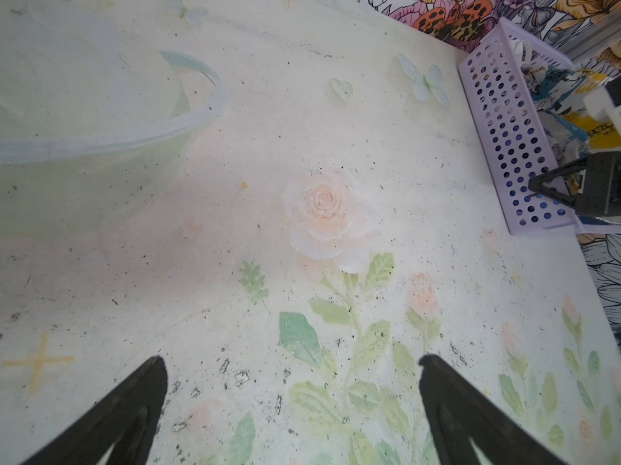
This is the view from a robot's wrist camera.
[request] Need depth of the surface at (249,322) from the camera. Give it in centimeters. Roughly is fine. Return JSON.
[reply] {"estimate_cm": 21}
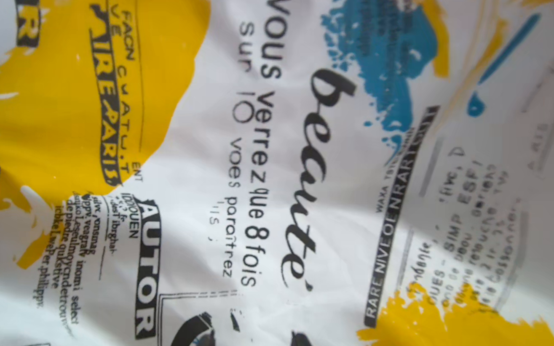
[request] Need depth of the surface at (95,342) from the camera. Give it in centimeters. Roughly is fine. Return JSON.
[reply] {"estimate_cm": 14}
